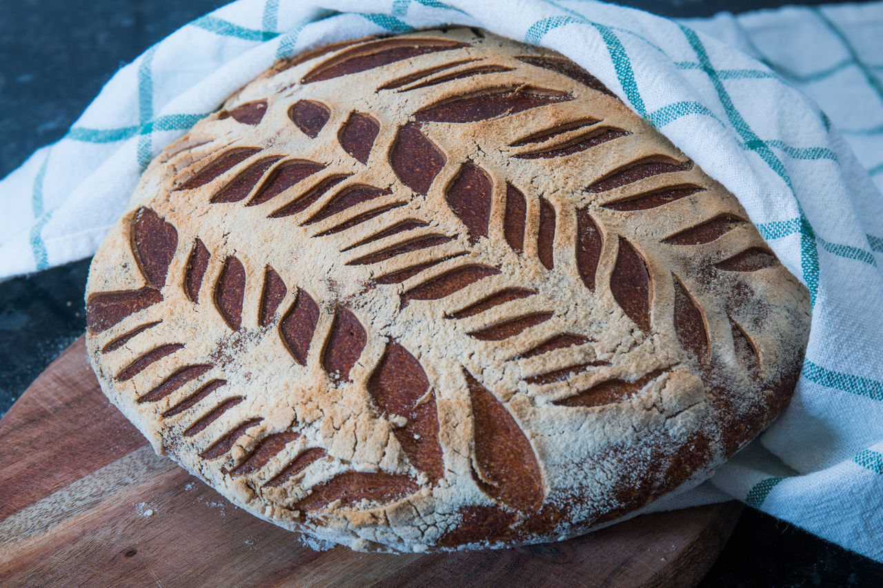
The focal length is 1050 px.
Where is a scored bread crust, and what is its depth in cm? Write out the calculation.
Pixel: (441, 298)
Endpoints: (92, 277), (807, 325)
Size in pixels = sqrt((807 - 92)^2 + (325 - 277)^2) = 717 px
True size ≈ 25.0 cm
Depth = focal length * true size / size in pixels = 1050 * 25.0 / 717 = 36.6 cm
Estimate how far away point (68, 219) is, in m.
0.46
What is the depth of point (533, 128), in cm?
39.3
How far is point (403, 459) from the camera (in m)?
0.34
